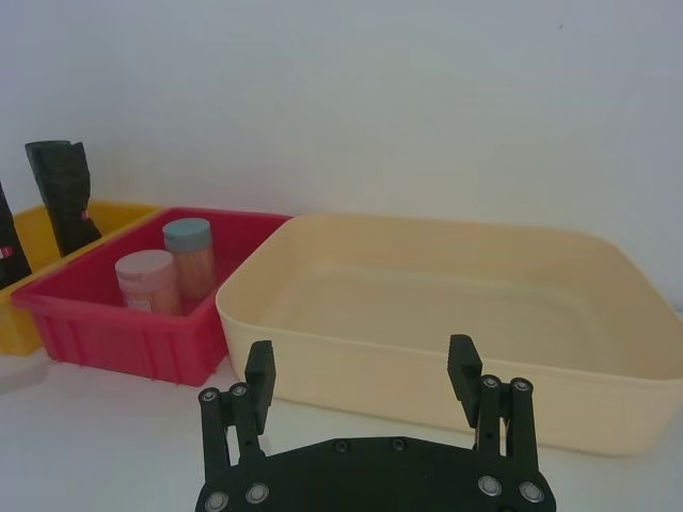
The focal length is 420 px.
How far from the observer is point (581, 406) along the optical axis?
0.812ft

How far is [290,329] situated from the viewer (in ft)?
1.280

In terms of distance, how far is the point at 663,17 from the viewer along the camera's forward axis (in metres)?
0.325

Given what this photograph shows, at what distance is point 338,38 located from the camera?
0.411 meters

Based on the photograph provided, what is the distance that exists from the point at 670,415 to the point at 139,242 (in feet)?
1.546

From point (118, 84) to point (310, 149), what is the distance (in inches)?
10.24

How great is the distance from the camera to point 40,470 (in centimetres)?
26.4

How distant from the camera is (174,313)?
368 millimetres

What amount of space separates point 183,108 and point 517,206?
398 mm

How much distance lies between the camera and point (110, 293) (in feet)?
1.381

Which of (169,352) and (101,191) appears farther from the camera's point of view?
(101,191)

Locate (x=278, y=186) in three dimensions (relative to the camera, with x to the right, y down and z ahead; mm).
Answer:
(-73, -86, 512)

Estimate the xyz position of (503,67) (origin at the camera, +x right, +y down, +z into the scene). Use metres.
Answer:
(0.149, -0.170, 0.376)

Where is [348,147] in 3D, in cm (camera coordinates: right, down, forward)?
(1.1, -11.9, 46.0)

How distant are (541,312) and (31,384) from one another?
0.438 m

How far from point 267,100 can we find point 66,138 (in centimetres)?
32.0

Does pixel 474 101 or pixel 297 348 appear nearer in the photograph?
pixel 297 348

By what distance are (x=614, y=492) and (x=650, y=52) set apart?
330mm

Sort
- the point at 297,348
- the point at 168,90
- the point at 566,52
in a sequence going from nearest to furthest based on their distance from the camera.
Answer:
the point at 297,348 → the point at 566,52 → the point at 168,90

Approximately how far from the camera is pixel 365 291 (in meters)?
0.437

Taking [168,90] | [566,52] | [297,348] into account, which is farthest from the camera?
[168,90]

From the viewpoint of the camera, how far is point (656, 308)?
0.998 feet
